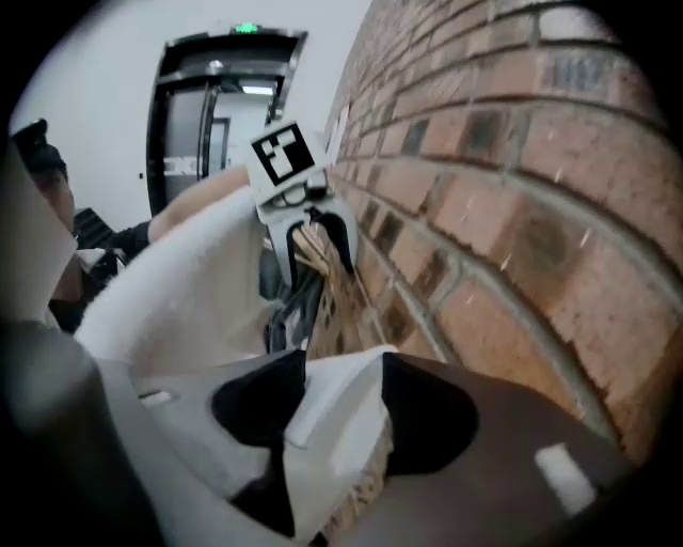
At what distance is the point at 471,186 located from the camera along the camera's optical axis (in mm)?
92

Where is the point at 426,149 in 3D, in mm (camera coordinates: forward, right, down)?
(134, 89, -133)

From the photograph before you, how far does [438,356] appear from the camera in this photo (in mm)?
108

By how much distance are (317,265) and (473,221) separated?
1.392 feet

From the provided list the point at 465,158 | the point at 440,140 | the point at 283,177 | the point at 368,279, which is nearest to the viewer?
the point at 465,158

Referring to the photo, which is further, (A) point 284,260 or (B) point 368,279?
(B) point 368,279

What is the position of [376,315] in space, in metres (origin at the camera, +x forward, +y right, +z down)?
(0.206, 0.044, 0.054)

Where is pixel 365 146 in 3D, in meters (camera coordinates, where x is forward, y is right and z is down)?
(0.303, 0.051, -0.284)

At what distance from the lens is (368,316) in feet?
0.735

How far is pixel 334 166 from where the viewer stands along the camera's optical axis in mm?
622

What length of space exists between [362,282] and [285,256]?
0.409 feet

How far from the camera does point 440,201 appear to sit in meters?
0.122

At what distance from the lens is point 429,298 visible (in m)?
0.127

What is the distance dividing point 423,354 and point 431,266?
76 millimetres

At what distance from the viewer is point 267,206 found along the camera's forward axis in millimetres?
175

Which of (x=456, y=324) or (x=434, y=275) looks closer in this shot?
(x=456, y=324)

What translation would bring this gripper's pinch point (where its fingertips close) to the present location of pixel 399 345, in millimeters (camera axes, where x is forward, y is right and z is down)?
(46, 66, 20)

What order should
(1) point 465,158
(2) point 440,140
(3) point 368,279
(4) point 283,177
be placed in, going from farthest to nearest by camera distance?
(3) point 368,279 > (4) point 283,177 > (2) point 440,140 > (1) point 465,158

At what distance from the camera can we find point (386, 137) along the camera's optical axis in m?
0.214

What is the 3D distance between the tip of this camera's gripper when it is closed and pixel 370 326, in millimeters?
120

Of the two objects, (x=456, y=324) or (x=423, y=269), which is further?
(x=423, y=269)

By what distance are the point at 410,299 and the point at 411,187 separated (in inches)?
4.82

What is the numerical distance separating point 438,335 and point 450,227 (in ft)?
0.285

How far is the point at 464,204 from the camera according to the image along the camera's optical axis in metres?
0.099

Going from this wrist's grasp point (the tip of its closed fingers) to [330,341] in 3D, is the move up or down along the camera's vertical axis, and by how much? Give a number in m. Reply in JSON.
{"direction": "down", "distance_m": 0.118}

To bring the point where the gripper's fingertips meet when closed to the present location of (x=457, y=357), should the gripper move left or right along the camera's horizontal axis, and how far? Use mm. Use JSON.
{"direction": "right", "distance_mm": 88}

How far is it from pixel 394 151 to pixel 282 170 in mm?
159
